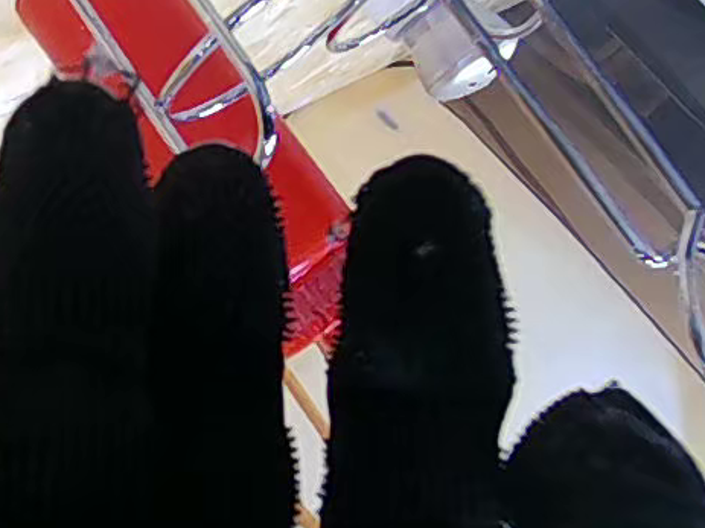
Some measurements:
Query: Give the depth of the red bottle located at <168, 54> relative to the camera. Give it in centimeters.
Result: 22.3cm
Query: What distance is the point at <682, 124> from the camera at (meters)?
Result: 0.907m
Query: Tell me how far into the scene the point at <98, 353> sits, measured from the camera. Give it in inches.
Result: 3.2in
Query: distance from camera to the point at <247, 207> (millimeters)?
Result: 97mm
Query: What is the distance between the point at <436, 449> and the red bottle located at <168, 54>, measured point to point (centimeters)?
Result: 15.6cm
